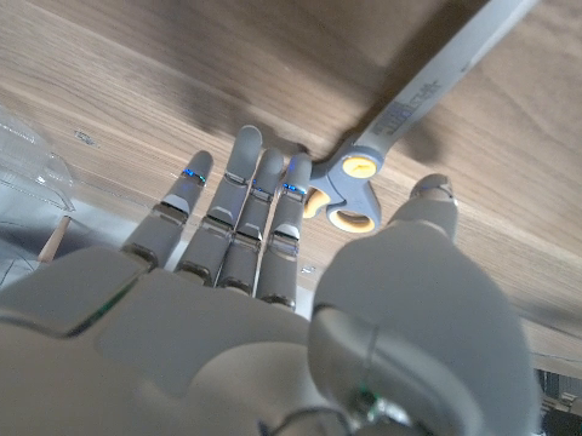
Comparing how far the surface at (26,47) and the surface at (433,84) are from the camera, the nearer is the surface at (433,84).
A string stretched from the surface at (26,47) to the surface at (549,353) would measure 755 millimetres.
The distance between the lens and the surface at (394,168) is 161 millimetres.
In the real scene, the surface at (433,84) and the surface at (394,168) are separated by 63 millimetres, point to point.
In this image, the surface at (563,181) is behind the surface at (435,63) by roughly 37 millimetres.
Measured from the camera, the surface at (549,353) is 484 millimetres away.
